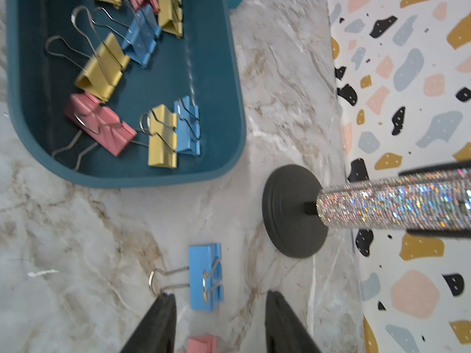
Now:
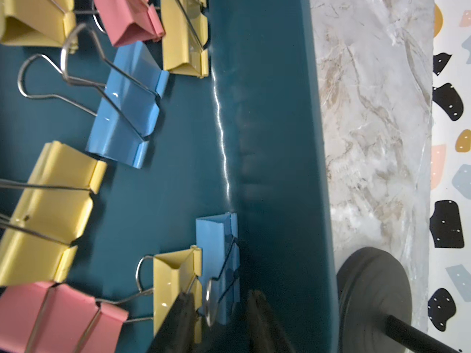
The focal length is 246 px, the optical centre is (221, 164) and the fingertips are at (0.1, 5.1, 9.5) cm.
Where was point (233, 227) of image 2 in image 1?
[196, 113]
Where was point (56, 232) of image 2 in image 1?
[105, 77]
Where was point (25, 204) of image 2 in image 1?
[89, 65]
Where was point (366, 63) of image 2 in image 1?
[282, 57]
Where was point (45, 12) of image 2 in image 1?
out of view
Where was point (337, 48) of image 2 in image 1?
[261, 44]
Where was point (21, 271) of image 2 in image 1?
[88, 83]
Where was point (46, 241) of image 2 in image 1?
[101, 76]
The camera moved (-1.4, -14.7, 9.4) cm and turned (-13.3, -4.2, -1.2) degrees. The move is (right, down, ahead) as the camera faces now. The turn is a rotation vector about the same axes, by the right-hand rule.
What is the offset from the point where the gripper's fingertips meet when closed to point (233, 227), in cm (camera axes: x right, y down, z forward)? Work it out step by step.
In image 1: (196, 113)
Lens distortion: small
Without the rotation = (196, 113) rotated by (13.3, 4.2, 1.2) degrees = (215, 49)
Parallax in y = 49 - 227 = -178 px
Pixels from centre = 49 - 164 = -115 px
Depth = (focal length × move down - pixels from centre × move ahead) / parallax = (246 × (-14.7) - (-115) × 9.4) / (-178) = (-3616.2 - (-1081)) / (-178) = -2535.2 / (-178) = 14.2 cm
Right of the camera ≈ 0.7 cm
Down from the camera ≈ 3.4 cm
From the fingertips = (right, down, depth) - fingertips = (0.7, 3.4, 14.2) - (0.1, 5.1, 9.5) = (0.6, -1.7, 4.7) cm
Between the fingers? no
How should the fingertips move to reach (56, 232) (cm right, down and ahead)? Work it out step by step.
In image 1: (105, 77)
Lens distortion: small, but non-square pixels can throw off triangulation
Depth ≈ 10.2 cm
Right of the camera = (x - centre x) × depth / focal length = (56 - 221) × 10.2 / 246 = -6.8 cm
Down from the camera = (y - centre y) × depth / focal length = (232 - 164) × 10.2 / 246 = 2.8 cm
From the fingertips = (right, down, depth) - fingertips = (-6.8, 2.8, 10.2) - (0.1, 5.1, 9.5) = (-6.9, -2.3, 0.7) cm
Between the fingers? no
